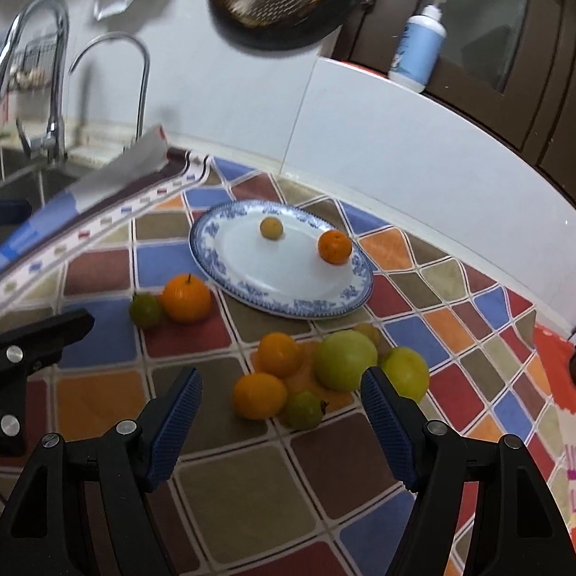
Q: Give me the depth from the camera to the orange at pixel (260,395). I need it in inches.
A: 6.7 in
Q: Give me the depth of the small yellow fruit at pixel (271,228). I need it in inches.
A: 13.4 in
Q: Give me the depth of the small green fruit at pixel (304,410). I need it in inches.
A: 6.9 in
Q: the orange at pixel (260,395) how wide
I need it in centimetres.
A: 3.5 cm
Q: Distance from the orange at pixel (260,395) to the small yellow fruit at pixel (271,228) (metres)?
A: 0.221 m
